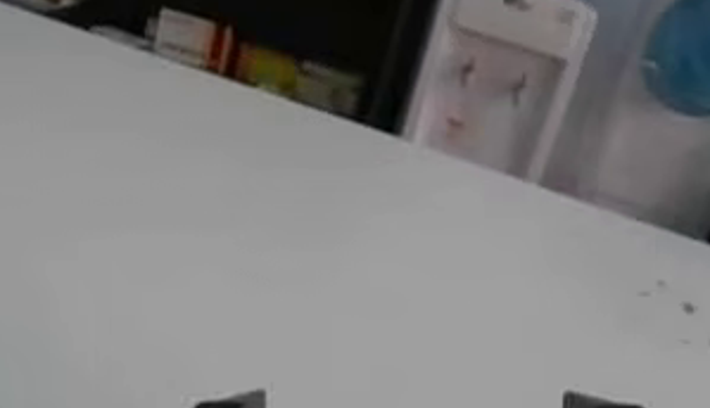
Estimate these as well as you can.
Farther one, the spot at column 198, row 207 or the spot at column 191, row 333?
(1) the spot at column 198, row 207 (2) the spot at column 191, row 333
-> (1) the spot at column 198, row 207
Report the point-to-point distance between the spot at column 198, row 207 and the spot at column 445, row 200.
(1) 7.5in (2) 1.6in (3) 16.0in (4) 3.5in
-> (1) 7.5in
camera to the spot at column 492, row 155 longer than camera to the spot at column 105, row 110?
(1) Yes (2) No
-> (1) Yes
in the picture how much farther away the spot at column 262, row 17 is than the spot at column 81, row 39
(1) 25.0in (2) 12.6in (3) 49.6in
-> (3) 49.6in
